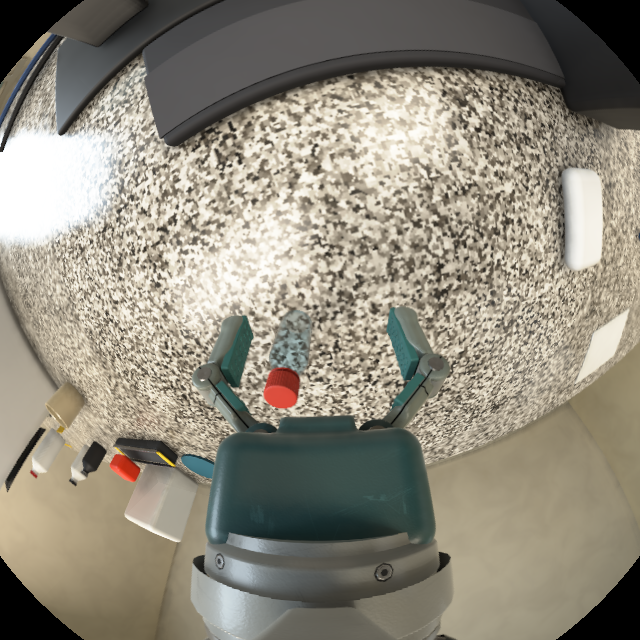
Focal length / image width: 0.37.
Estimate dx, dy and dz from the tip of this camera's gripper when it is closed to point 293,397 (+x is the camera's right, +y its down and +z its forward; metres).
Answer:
(-0.016, 0.047, 0.021)

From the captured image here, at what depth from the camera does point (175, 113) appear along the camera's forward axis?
114mm

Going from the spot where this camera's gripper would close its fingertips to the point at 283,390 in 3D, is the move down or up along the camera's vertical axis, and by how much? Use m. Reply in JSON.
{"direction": "down", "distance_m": 0.041}

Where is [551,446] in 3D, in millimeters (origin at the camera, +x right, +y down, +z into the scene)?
(2427, 1326, 1406)

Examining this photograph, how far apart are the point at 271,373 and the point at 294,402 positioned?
24 millimetres

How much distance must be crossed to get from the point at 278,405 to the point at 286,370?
23mm

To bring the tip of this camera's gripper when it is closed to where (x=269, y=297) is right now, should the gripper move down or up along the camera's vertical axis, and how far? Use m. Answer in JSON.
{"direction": "up", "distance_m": 0.021}

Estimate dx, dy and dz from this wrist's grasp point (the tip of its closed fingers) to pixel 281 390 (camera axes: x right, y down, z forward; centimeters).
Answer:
(-2.2, 4.2, 1.8)

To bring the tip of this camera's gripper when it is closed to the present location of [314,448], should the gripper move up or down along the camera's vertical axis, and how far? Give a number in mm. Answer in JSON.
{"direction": "down", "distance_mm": 31}

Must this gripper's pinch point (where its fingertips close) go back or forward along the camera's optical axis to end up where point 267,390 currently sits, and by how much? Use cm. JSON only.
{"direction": "forward", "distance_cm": 1.9}

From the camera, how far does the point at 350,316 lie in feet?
0.722

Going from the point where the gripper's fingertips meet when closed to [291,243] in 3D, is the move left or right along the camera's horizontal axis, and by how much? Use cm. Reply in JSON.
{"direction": "left", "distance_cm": 2.3}

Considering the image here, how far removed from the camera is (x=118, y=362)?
26.8cm

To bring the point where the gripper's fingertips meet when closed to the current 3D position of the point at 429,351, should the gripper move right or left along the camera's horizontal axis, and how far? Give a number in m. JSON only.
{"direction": "right", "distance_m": 0.046}

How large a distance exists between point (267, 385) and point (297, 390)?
0.062ft

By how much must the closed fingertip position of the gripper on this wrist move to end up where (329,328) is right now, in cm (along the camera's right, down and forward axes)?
(1.0, 0.7, 10.7)

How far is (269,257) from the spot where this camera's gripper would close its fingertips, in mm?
101

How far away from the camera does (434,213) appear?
0.171 metres

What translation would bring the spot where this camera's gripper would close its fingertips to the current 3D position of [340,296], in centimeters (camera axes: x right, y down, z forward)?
(1.9, -2.1, 9.1)

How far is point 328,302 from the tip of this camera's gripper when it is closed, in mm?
95
